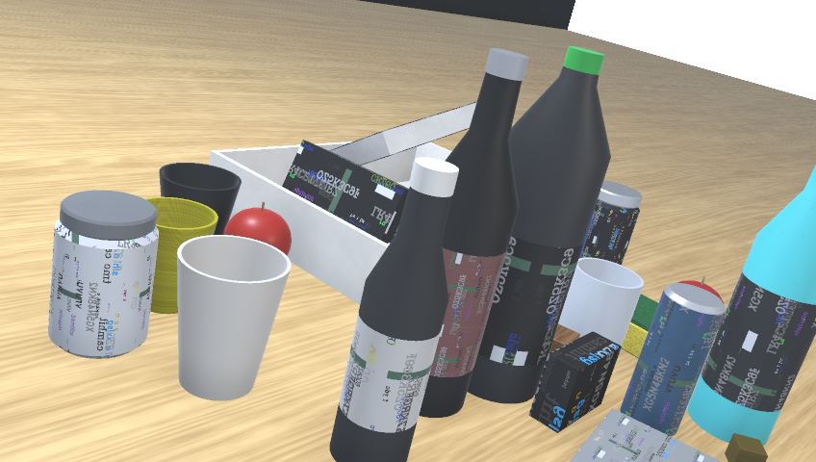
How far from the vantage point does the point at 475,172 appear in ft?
1.932

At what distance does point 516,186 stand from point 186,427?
1.044ft

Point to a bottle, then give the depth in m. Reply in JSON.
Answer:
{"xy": [397, 327], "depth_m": 0.521}

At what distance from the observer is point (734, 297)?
0.712 metres

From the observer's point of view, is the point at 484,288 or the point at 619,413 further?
the point at 619,413

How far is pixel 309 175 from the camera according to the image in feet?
3.042

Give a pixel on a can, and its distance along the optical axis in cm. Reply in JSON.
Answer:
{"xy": [673, 356], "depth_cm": 66.9}

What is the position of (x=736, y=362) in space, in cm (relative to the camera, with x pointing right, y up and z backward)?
(29.7, -11.9, -70.2)

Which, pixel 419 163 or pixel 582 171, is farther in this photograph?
pixel 582 171

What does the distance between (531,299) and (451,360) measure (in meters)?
0.088

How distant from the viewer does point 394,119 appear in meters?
1.678

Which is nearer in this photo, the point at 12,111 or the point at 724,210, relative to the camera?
the point at 12,111

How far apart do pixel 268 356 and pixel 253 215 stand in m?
0.184

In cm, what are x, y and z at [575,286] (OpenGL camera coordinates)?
(17.3, -5.7, -80.3)

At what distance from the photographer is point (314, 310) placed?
0.785 m

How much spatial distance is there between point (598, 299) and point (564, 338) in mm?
58

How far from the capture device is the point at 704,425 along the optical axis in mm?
730

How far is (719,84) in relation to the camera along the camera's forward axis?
167.42 inches

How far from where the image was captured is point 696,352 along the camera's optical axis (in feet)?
2.182
